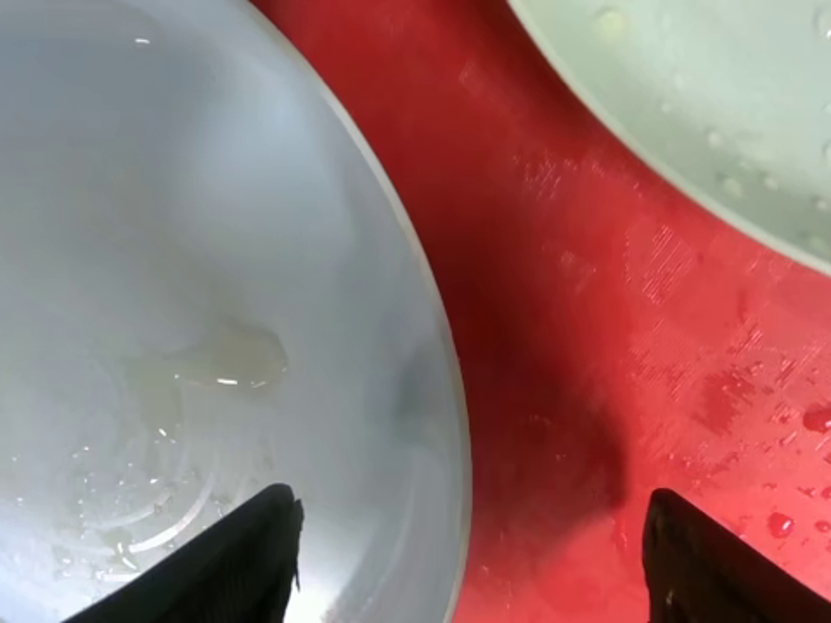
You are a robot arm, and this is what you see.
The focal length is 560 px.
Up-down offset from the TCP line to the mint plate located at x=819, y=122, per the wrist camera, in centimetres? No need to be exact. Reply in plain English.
Approximately 6 centimeters up.
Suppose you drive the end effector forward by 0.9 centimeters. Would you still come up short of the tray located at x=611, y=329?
Yes
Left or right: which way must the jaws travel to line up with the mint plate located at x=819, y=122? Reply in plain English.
Confirmed: right.
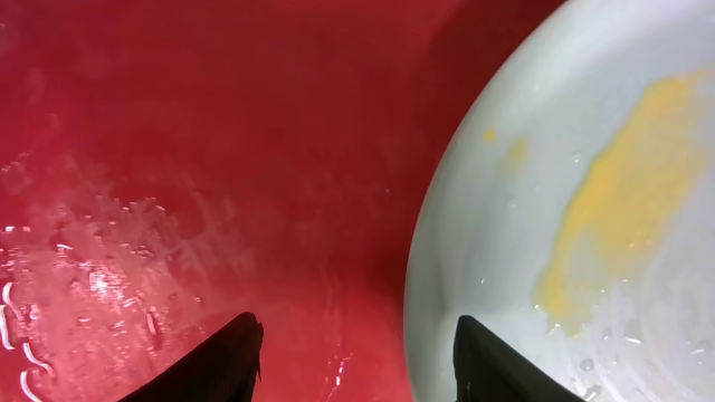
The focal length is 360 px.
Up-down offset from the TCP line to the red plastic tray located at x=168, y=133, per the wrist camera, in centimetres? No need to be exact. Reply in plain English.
Approximately 4 centimeters up.
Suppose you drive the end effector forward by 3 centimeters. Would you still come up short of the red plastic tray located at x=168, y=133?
Yes
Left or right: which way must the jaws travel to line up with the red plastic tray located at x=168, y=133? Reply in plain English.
Confirmed: left.
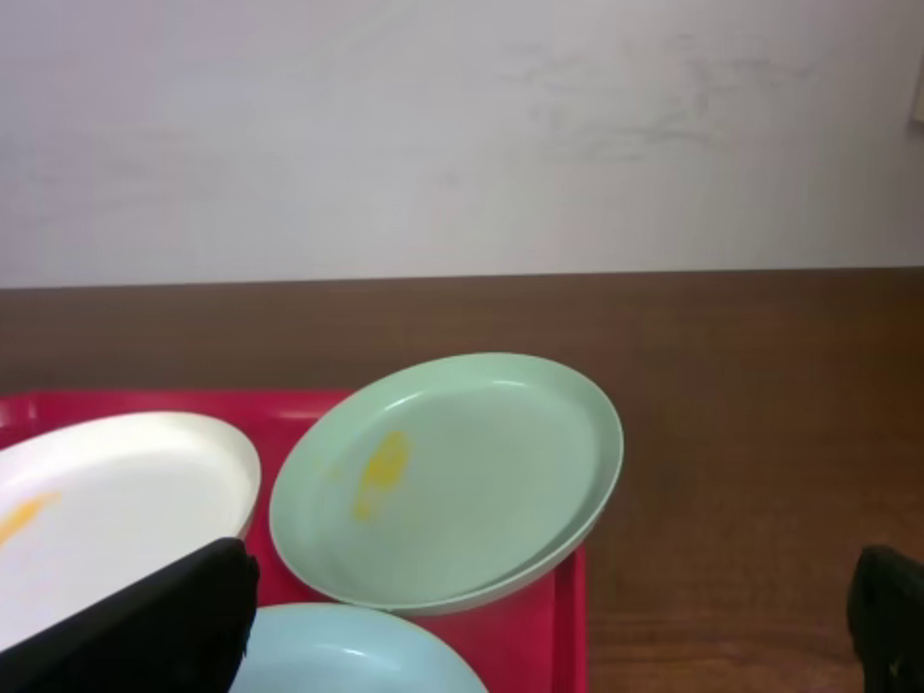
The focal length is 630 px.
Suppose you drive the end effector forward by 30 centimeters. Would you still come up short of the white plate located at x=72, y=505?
No
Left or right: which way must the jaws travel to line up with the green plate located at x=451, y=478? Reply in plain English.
Confirmed: left.
